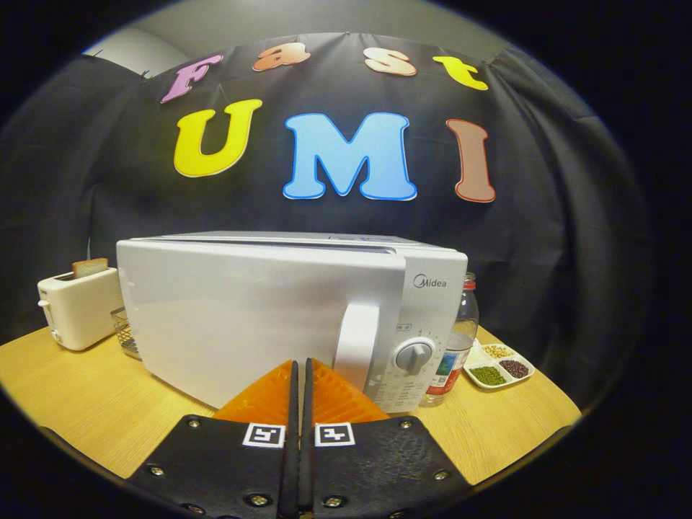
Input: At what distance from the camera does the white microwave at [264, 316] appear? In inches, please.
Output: The camera is 5.8 inches from the white microwave at [264, 316].
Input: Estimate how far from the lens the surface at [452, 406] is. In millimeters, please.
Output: 249 millimeters, roughly.
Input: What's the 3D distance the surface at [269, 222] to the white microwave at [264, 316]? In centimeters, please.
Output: About 46.3 centimeters apart.
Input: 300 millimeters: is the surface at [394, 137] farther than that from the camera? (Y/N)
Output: Y.
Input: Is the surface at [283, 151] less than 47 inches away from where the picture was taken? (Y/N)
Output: Y.
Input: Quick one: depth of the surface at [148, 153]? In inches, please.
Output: Its depth is about 20.1 inches.
